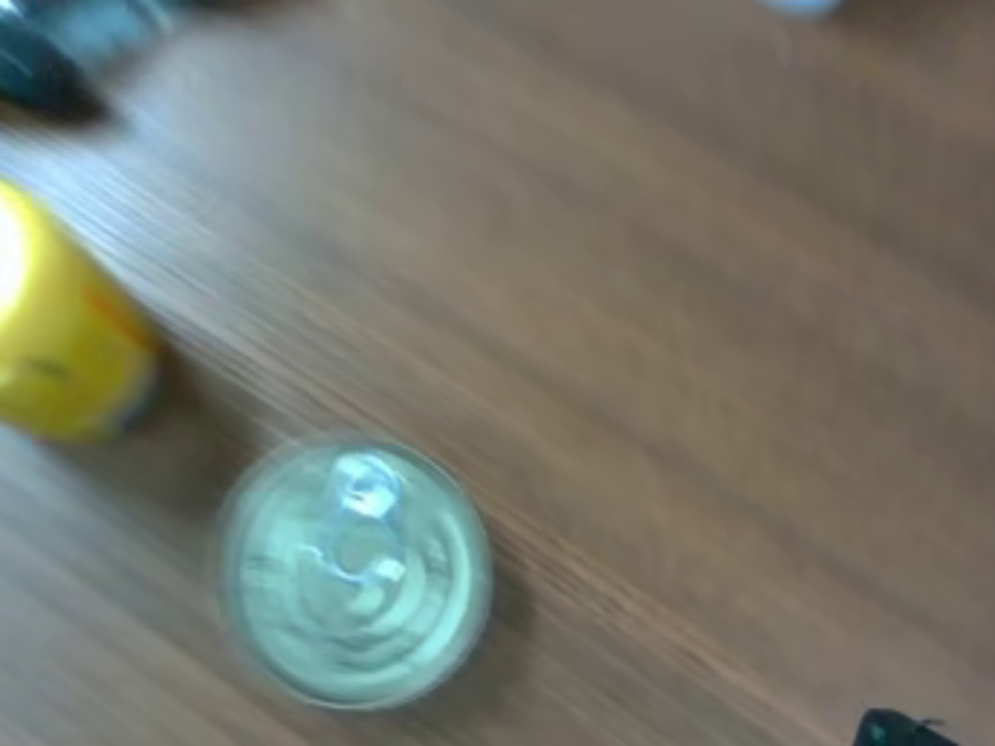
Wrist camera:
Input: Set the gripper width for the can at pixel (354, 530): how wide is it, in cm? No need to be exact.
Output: 8
